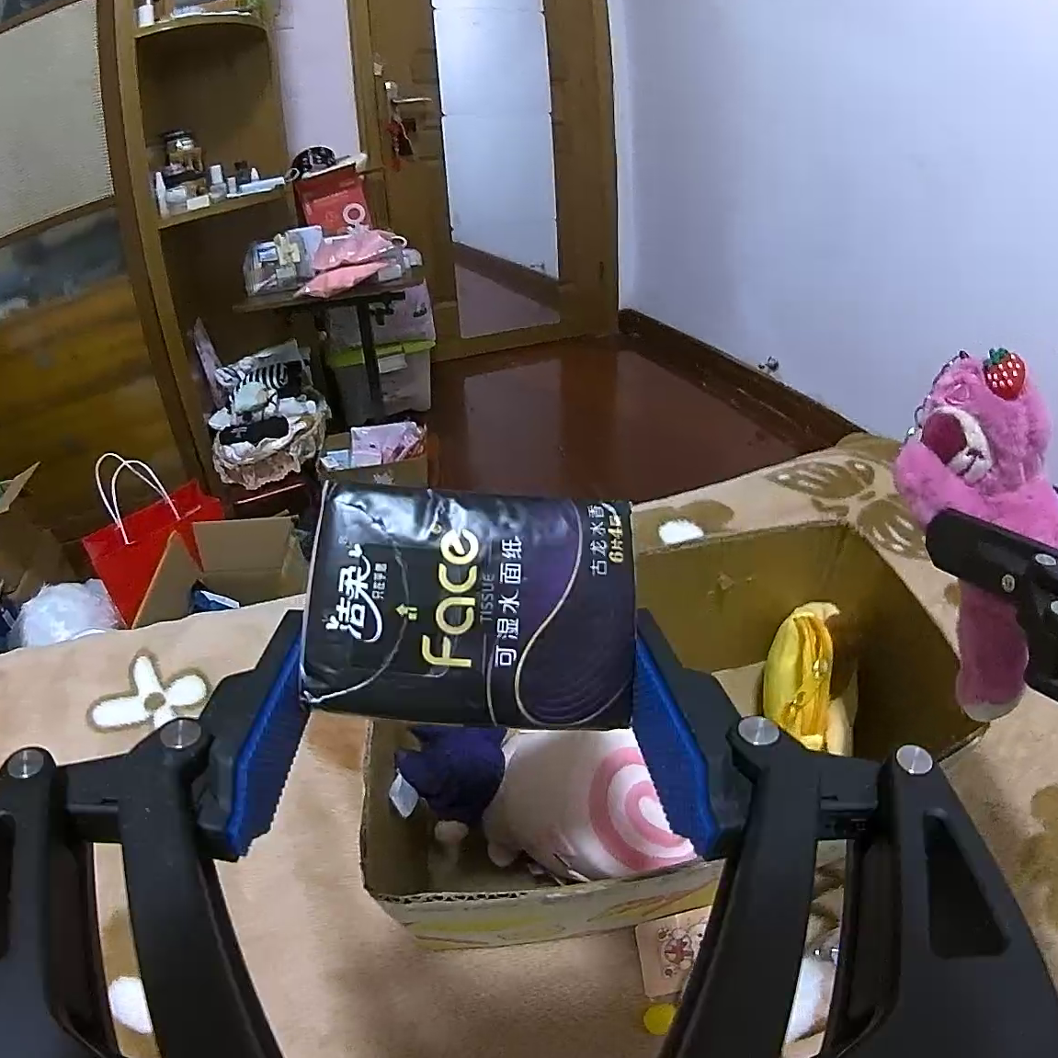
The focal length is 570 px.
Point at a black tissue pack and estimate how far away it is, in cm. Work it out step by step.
Pixel: (472, 606)
Opposite edges: (309, 596), (634, 620)
Size in the image = √((634 - 309)² + (620 - 596)²) = 326 px
Real size ≈ 6.1 cm
Depth = focal length × real size / size in the image = 570 × 6.1 / 326 = 10.7 cm
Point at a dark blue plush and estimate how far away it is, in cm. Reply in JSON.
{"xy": [459, 771], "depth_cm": 20.4}
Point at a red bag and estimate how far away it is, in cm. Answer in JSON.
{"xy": [146, 532], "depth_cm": 77.7}
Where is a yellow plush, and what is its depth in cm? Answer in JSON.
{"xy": [808, 675], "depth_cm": 21.4}
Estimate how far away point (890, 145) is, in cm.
86.4
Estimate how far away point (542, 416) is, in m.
1.64
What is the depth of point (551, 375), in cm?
188.3
